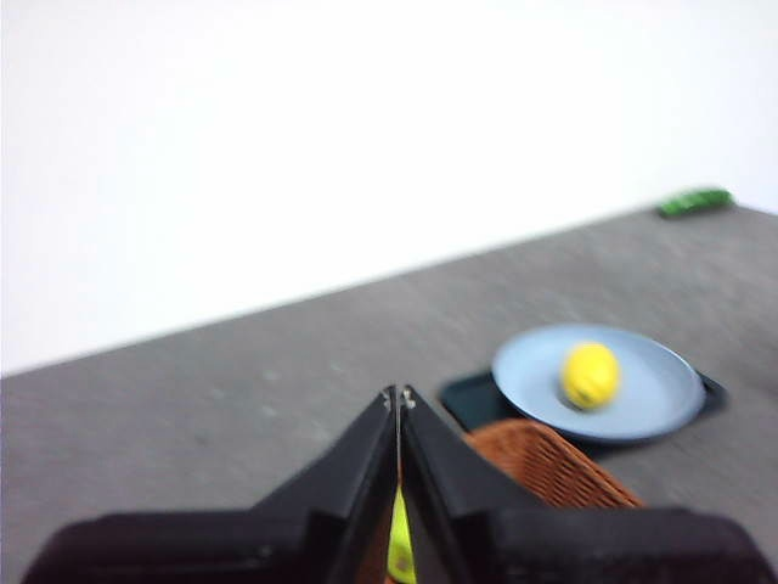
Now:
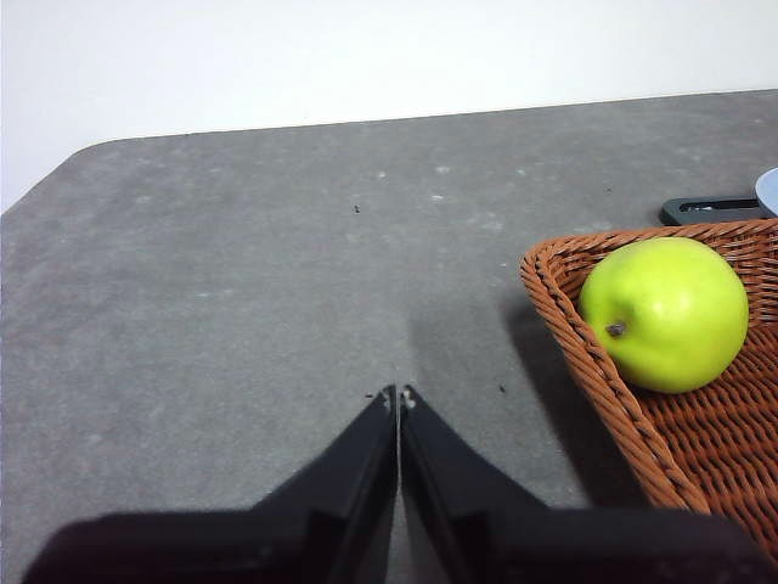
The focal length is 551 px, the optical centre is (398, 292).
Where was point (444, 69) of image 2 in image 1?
[259, 275]
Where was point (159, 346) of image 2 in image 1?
out of view
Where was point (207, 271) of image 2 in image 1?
hidden
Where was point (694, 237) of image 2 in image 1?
hidden
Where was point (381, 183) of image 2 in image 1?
[217, 401]
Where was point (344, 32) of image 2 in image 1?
[164, 261]
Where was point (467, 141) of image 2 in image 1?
[288, 338]
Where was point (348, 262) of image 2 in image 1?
[198, 503]
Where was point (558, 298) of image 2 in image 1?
hidden
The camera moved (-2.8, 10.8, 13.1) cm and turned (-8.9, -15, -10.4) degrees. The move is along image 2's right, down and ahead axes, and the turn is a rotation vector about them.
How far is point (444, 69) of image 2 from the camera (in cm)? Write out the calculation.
In image 1: (259, 275)
Lens distortion: small
Corrected for the turn = (259, 275) rotated by (8.9, 15, 10.4) degrees = (417, 178)
Shift in y = 178 - 69 = 109 px
Pixels from centre = 178 - 292 = -114 px
Depth = (focal length * move down - pixels from centre * move ahead) / shift = (551 * 10.8 - (-114) * 13.1) / 109 = (5950.8 - (-1493.4)) / 109 = 7444.2 / 109 = 68.3 cm
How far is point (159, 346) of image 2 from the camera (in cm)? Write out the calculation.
In image 1: out of view, so can't triangulate
Depth: about 34.4 cm
